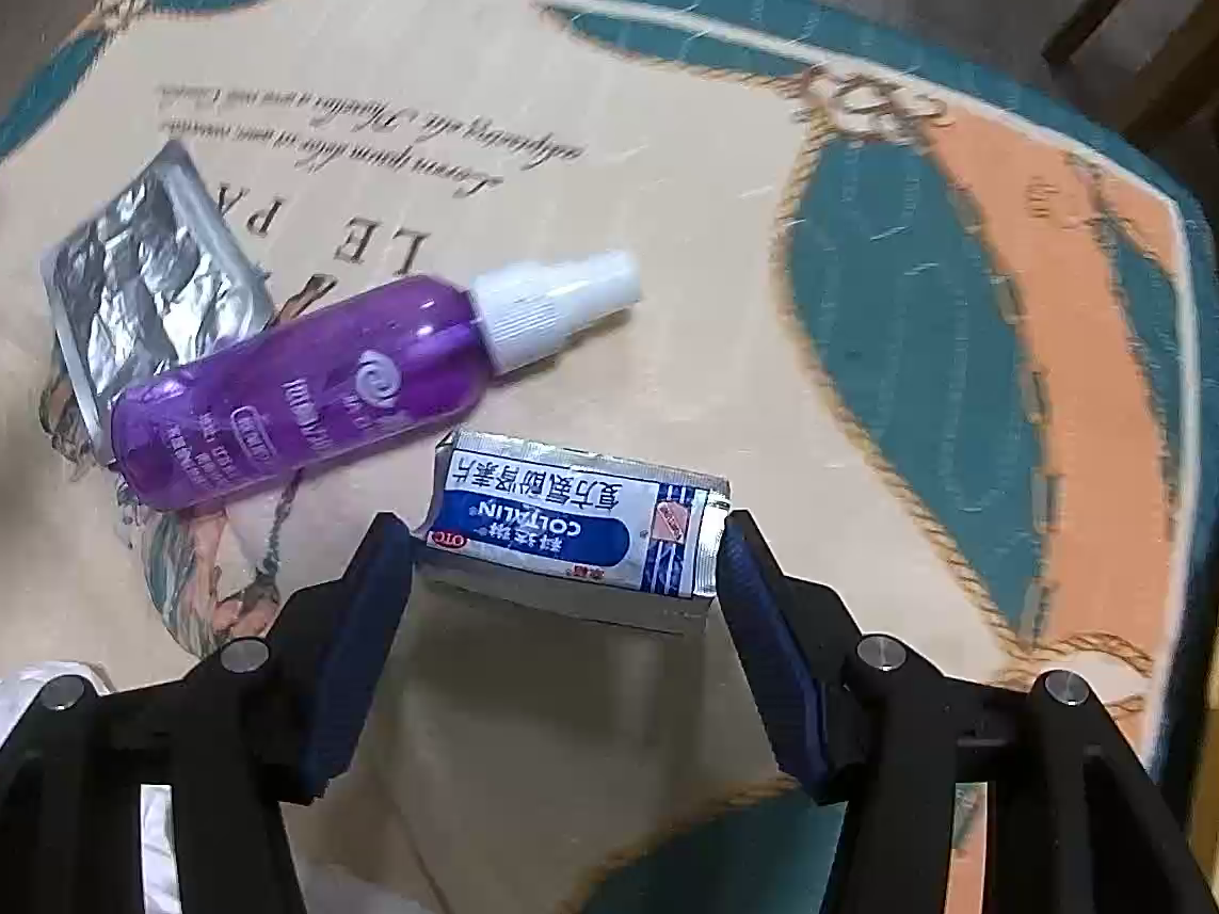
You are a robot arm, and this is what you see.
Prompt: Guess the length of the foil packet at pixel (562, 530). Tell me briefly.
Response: The real-world length of the foil packet at pixel (562, 530) comes to approximately 5.2 centimetres.

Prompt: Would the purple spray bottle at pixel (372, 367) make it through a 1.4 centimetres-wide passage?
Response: No.

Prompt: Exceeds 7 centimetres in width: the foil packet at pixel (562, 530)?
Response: No.

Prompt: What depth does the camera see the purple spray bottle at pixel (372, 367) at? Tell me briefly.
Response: From the lens, the purple spray bottle at pixel (372, 367) is about 12.9 centimetres away.

